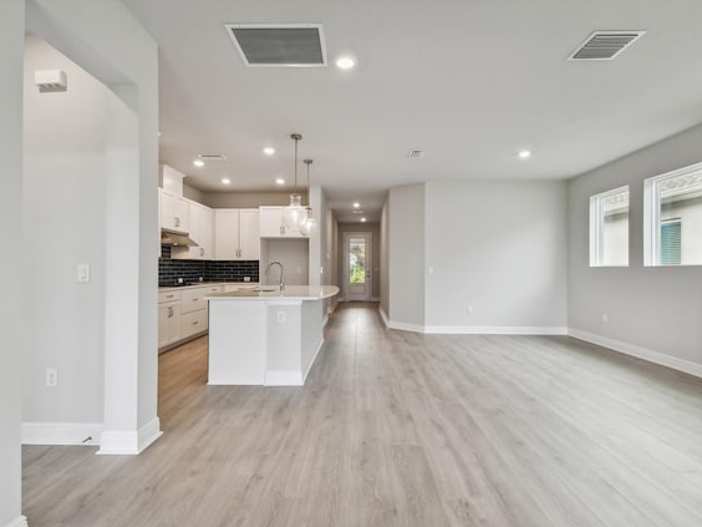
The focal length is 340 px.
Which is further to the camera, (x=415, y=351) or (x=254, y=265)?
(x=254, y=265)

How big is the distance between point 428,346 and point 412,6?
420cm

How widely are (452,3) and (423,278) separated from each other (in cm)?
462

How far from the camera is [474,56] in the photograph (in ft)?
8.16

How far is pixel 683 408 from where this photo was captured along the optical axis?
284 cm

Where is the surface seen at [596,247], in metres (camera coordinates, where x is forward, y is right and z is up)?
(5.44, 3.89, 0.25)

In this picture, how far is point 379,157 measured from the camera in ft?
16.0

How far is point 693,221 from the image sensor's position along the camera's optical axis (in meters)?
3.83

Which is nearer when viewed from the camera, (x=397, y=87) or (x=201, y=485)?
(x=201, y=485)

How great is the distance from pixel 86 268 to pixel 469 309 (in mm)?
5507

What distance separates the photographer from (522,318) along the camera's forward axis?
608 cm

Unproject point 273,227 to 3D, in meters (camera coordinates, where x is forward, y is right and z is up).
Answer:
(6.45, -1.45, 0.67)

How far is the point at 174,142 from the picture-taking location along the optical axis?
428 centimetres

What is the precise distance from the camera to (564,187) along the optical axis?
19.9 ft

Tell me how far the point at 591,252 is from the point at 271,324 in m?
5.12

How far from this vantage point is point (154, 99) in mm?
2318

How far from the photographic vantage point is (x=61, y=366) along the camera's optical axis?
2.28 metres

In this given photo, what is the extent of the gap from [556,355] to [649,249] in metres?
1.78

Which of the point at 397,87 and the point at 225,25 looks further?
the point at 397,87

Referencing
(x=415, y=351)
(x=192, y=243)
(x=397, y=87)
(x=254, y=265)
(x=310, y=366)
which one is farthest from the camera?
(x=254, y=265)

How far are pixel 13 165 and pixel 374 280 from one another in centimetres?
1112

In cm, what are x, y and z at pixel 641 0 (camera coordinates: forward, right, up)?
(197, 167, 151)

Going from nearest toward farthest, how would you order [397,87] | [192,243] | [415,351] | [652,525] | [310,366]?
[652,525] < [397,87] < [310,366] < [415,351] < [192,243]
